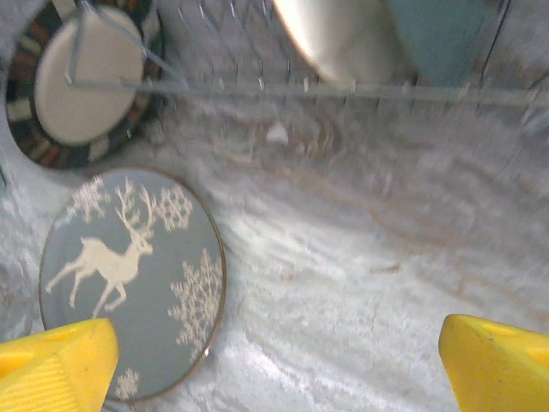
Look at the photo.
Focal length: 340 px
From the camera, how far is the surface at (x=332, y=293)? 0.271m
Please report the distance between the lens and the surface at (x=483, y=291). 0.237m
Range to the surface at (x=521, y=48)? 0.248m
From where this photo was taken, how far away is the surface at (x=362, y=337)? 0.259m
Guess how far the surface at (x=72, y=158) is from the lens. 0.355m
